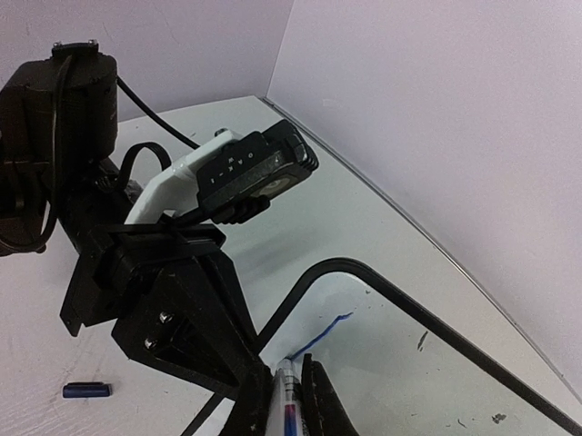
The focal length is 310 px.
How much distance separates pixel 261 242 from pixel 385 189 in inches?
11.20

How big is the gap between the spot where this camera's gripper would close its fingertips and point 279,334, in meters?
0.042

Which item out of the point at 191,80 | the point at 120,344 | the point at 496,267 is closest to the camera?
the point at 120,344

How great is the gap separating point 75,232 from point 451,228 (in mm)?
508

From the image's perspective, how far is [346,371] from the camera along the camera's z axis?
125 mm

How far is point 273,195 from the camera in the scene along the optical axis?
156mm

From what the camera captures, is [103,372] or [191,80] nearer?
[103,372]

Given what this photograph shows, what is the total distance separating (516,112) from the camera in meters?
0.332

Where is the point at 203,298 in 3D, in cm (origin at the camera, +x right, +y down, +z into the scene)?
(-3.7, 3.6, 13.8)

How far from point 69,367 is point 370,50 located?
59.9cm

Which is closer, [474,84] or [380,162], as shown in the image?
[474,84]

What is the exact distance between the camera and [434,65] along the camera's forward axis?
40.0 cm

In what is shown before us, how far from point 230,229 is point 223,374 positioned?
245 millimetres

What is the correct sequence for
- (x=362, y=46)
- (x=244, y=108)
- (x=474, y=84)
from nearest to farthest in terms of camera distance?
1. (x=474, y=84)
2. (x=362, y=46)
3. (x=244, y=108)

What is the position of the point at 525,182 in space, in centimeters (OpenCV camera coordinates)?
(34.3, -5.3, 35.4)

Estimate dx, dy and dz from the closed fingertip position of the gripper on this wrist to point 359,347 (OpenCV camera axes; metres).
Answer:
(0.030, 0.003, 0.029)

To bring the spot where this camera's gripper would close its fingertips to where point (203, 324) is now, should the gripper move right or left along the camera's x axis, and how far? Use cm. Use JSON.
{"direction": "left", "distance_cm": 3.9}

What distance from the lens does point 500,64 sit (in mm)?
324

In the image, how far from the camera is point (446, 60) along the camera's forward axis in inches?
15.06

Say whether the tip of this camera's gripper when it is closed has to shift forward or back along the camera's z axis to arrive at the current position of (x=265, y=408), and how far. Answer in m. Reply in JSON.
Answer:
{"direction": "back", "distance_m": 0.027}

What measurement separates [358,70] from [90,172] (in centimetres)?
48.1

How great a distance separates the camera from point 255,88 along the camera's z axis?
2.156 ft

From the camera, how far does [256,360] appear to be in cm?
14.0

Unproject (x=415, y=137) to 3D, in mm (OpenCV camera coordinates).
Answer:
(214, -134, 470)

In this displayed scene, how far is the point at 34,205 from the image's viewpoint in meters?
0.158

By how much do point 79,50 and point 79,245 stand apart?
0.114 metres

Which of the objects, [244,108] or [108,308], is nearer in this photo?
[108,308]
